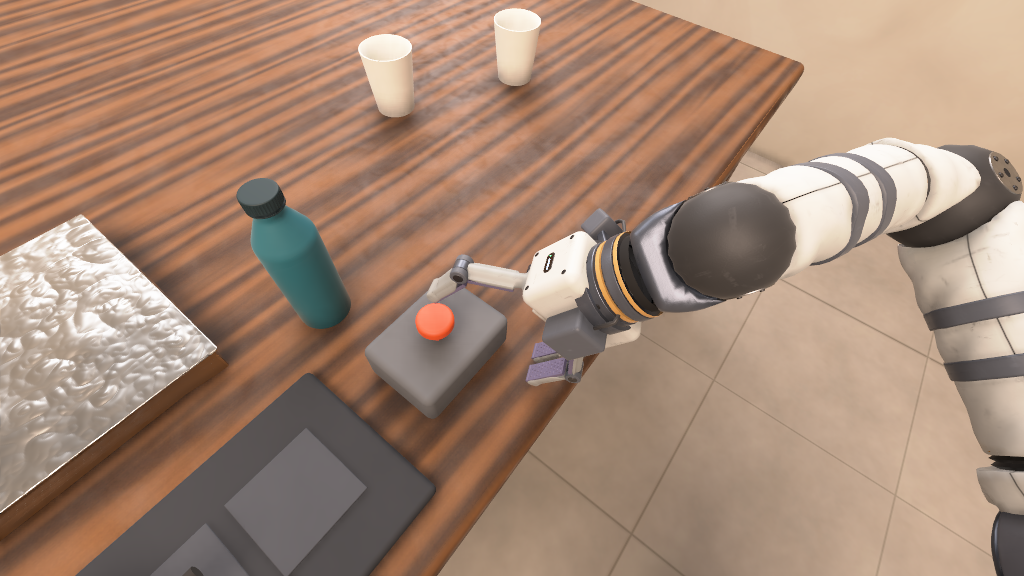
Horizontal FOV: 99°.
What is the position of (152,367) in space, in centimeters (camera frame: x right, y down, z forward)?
(-34.0, 7.5, 41.3)

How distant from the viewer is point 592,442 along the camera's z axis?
1164 millimetres

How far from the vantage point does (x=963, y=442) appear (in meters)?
1.210

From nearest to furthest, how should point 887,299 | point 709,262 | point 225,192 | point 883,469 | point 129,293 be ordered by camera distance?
point 709,262 < point 129,293 < point 225,192 < point 883,469 < point 887,299

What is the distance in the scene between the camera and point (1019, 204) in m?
0.332

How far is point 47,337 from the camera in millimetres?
425

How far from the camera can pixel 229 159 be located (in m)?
0.626

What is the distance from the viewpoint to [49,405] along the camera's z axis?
1.276 feet

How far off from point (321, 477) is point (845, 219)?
44.1cm

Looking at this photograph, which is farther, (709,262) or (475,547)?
(475,547)

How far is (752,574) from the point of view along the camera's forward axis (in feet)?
3.320

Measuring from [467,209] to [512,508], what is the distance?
0.803m

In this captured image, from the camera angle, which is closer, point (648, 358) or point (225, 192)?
point (225, 192)

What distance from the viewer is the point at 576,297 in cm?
30.1

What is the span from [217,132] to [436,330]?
1.743ft

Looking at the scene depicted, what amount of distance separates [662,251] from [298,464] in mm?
357

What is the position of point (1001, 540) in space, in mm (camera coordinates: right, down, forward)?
(355, 183, 317)

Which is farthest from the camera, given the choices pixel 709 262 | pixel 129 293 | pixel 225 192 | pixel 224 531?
pixel 225 192

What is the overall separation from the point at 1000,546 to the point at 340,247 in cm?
65.7

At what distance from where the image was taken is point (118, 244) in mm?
533

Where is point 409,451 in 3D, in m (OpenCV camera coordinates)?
(-0.097, 0.155, 0.414)

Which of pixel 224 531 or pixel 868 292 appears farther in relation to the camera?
pixel 868 292

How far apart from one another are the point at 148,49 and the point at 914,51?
79.74 inches
